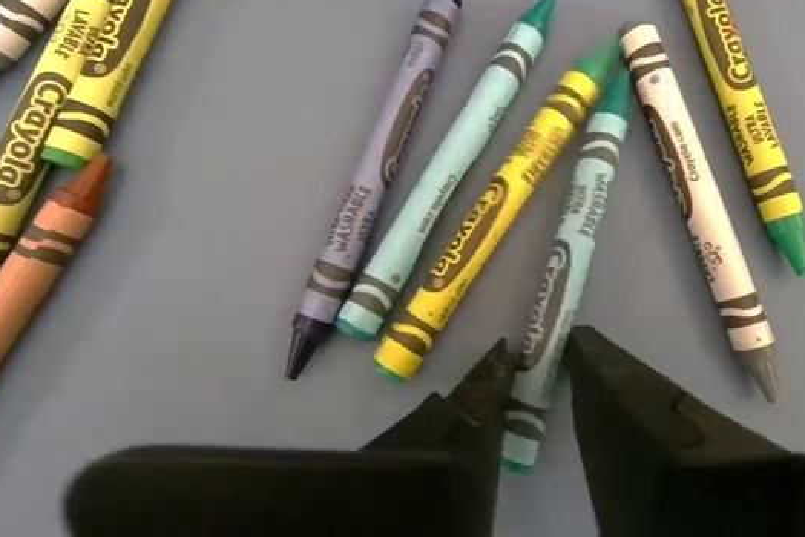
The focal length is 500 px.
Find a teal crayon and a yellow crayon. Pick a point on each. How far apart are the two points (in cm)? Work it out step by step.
Teal crayon: pixel (566, 270), depth ≈ 10.4 cm
Yellow crayon: pixel (405, 345), depth ≈ 10.1 cm
Difference in the image plane ≈ 3.7 cm
Depth difference = 10.4 − 10.1 = 0.3 cm
Distance = √(difference in the image plane² + depth difference²) = √(3.7² + 0.3²) = 3.7 cm
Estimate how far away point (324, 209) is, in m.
0.110
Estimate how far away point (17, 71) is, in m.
0.110
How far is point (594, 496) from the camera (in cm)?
8.2
